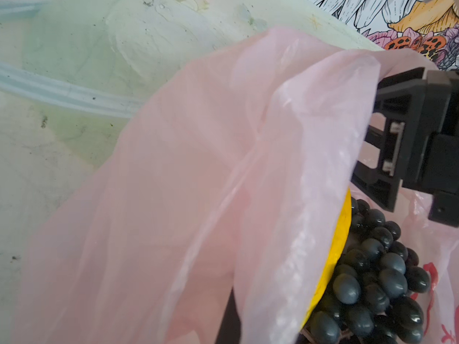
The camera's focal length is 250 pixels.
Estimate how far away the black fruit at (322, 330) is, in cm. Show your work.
Real span ≈ 1.7 cm
Edge pixels: (313, 339), (334, 320)
Apparent span = √((334 − 313)² + (339 − 320)²) = 28 px
Depth = focal length × real span / apparent span = 250 × 1.7 / 28 = 15.2 cm
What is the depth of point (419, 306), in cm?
17.2
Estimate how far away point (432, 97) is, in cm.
11.8
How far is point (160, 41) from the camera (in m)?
0.233
